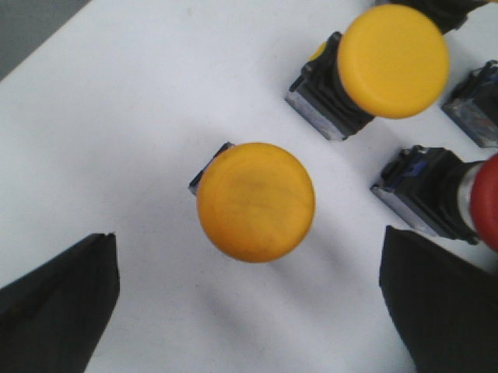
If the yellow button seen at x=254, y=192 were moved to the other side of the red cap seen at x=485, y=189, which way would it travel in the picture, right or left?
(A) right
(B) left
A

If the red cap seen at x=485, y=189 slid steadily leftward across the picture while the yellow button seen at x=254, y=192 stayed put, would their side-to-side gap shrink at first?
(A) yes
(B) no
A

